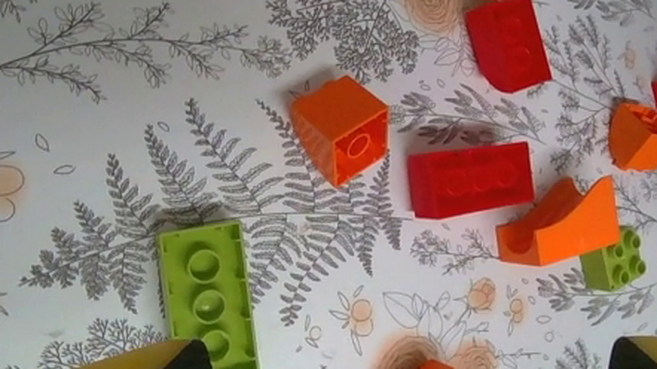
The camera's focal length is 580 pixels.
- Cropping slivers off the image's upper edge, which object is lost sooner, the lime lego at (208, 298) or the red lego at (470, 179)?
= the red lego
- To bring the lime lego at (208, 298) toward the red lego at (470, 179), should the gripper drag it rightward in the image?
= yes
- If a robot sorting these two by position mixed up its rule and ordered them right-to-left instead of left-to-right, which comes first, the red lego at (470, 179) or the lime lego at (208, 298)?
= the red lego
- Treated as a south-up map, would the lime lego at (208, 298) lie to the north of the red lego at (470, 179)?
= yes
